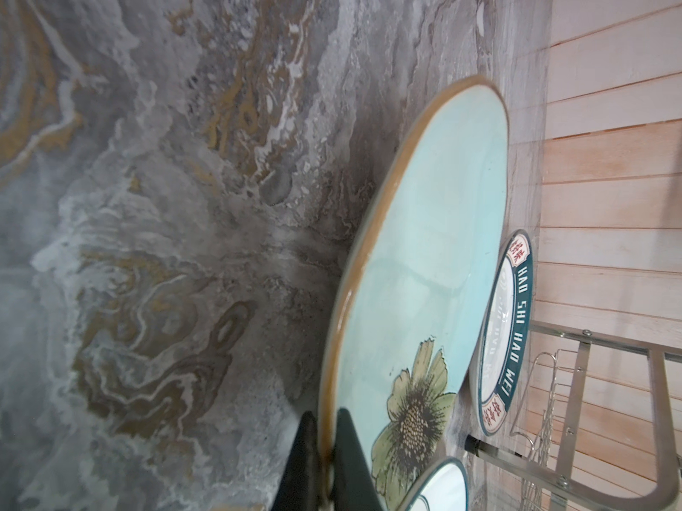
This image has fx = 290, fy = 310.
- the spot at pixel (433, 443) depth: 18 centimeters
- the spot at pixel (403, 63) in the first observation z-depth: 15 centimeters
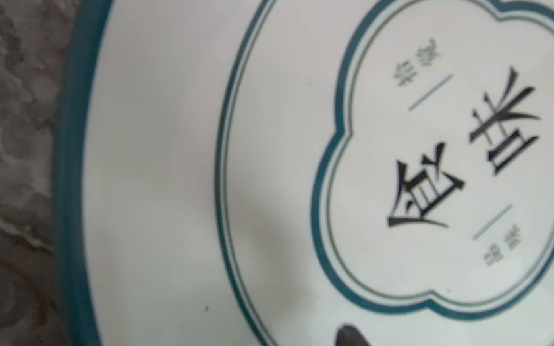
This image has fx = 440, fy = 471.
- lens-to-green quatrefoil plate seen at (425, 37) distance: 11 centimeters
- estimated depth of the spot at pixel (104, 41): 8 centimeters
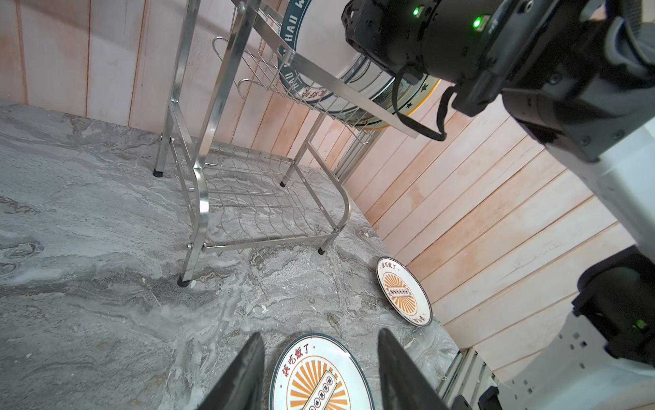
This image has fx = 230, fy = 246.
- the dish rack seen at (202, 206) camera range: 28 centimeters
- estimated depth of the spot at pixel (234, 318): 35 centimeters
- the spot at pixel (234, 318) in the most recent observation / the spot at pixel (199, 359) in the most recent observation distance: 7 centimeters
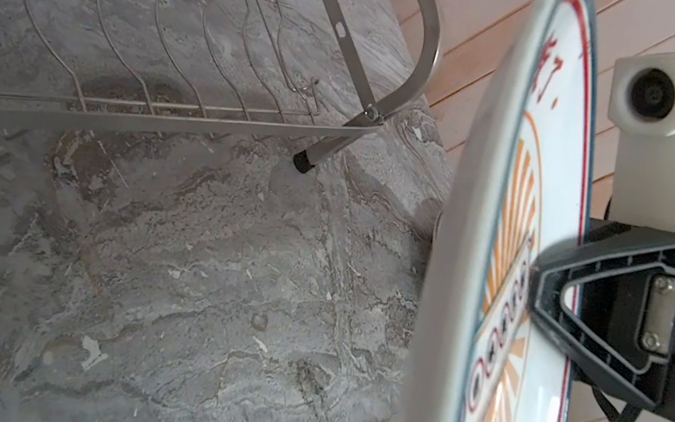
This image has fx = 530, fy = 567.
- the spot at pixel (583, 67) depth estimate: 17 centimeters
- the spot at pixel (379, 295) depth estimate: 45 centimeters
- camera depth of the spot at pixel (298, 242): 39 centimeters
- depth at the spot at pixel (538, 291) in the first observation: 56 centimeters
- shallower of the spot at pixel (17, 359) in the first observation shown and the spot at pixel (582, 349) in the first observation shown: The spot at pixel (17, 359) in the first observation shown
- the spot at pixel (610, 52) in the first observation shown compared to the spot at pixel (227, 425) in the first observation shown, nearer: The spot at pixel (227, 425) in the first observation shown
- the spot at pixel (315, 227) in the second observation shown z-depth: 11 centimeters
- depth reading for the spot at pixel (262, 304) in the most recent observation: 35 centimeters
